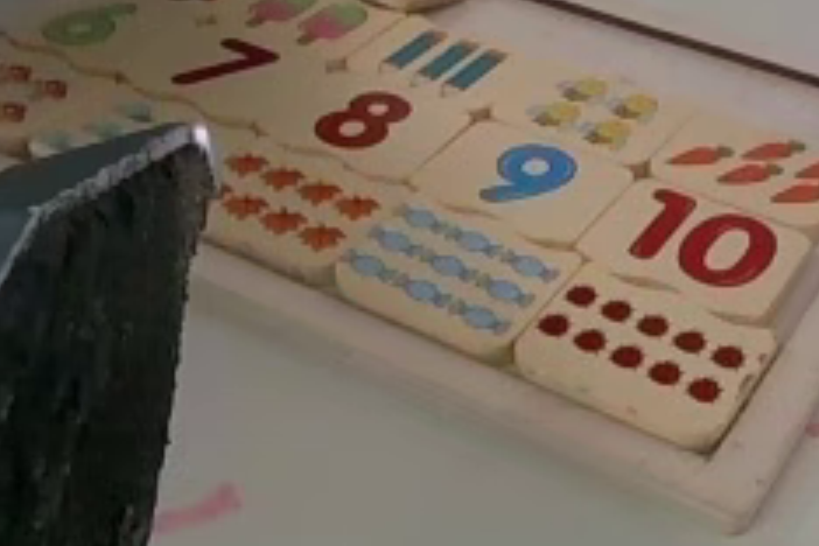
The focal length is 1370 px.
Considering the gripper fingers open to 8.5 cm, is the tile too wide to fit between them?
No
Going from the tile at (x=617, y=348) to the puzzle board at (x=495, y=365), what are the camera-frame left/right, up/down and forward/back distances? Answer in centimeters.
1.9 cm left, 0.2 cm down and 0.2 cm back
